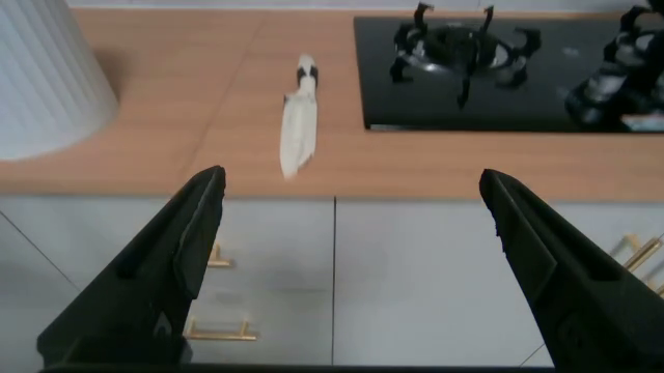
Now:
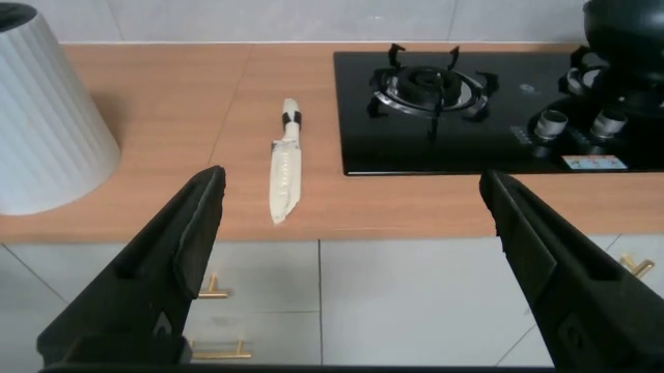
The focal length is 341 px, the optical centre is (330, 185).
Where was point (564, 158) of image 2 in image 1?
[624, 117]
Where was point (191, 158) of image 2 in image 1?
[195, 110]
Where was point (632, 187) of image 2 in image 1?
out of view
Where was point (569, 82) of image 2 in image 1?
[618, 47]
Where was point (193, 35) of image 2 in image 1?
[206, 2]
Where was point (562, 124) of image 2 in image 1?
[619, 82]
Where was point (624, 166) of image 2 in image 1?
out of view
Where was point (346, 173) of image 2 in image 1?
[367, 127]
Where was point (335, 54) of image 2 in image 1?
[356, 19]
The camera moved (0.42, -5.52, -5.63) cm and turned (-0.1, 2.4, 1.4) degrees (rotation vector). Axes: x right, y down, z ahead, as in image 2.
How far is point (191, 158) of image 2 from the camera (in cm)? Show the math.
Match in image 1: (195, 110)
Lens distortion: small
Corrected for the turn = (195, 110) rotated by (0.1, -2.4, -1.4) degrees = (176, 112)
Disparity in y = 112 - 158 = -46 px
Pixels from centre = 112 - 185 = -73 px
Depth = (focal length * move down - pixels from centre * move ahead) / disparity = (341 * (-5.52) - (-73) * (-5.63)) / (-46) = (-1882.32 - 410.99) / (-46) = -2293.31 / (-46) = 49.9 cm
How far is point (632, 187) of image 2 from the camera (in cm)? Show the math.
Match in image 1: out of view, so can't triangulate
Estimated depth ≈ 48.0 cm
